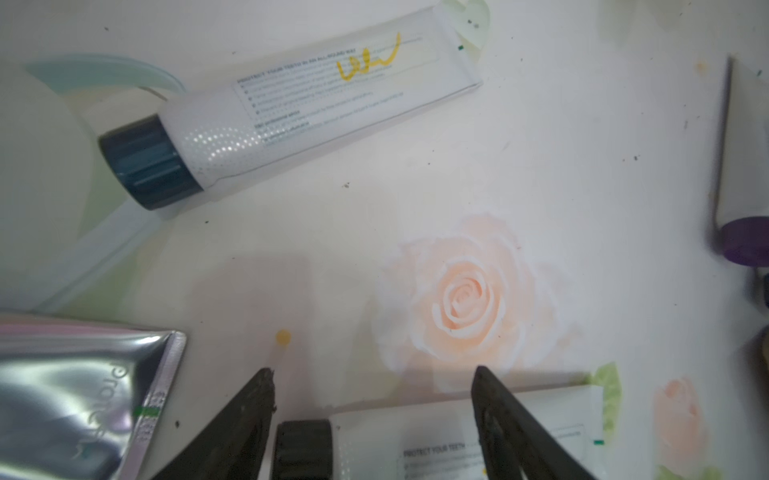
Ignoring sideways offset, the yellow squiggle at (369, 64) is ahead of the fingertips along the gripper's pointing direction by 7.7 centimeters.
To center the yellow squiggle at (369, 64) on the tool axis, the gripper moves 0.4 centimeters to the left and 9.7 centimeters up.
